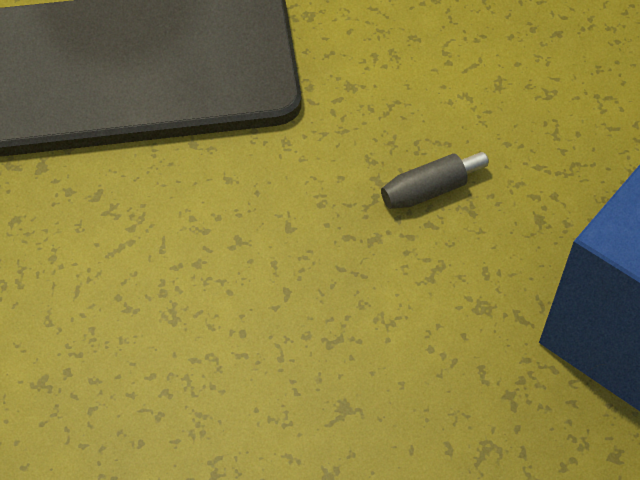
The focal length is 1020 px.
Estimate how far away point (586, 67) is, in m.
0.390
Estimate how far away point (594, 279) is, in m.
0.280
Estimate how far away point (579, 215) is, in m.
0.351
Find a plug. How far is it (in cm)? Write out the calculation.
Position in the image: (431, 180)
Opposite edges: (383, 199), (487, 157)
Size in pixels = √((487 - 383)² + (199 - 157)²) = 112 px
Real size ≈ 4.0 cm
Depth = focal length × real size / size in pixels = 1020 × 4.0 / 112 = 36.4 cm
